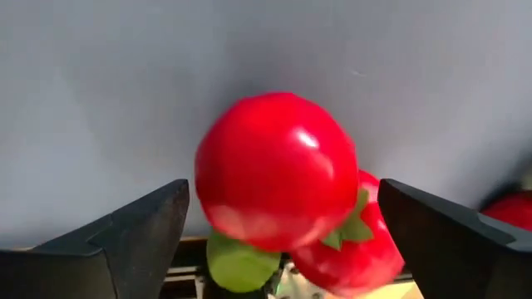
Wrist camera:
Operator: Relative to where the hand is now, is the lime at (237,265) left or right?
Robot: left
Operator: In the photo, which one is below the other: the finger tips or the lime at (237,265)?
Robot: the lime at (237,265)
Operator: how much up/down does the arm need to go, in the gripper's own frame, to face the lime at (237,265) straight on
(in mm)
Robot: 69 millimeters down
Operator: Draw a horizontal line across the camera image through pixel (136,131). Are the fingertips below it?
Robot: yes
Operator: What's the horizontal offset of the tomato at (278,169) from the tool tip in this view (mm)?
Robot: 6 millimeters to the left
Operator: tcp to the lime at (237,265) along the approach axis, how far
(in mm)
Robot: 34 millimeters
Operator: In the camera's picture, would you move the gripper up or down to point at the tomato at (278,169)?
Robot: up
